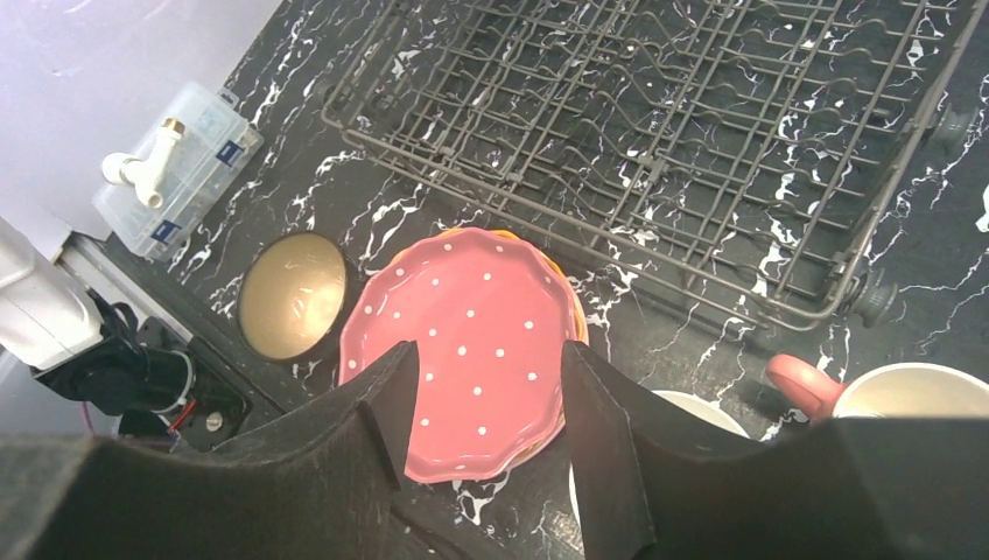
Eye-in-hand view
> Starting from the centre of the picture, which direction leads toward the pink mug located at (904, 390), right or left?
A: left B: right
B
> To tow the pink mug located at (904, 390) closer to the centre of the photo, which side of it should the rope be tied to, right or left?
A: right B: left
B
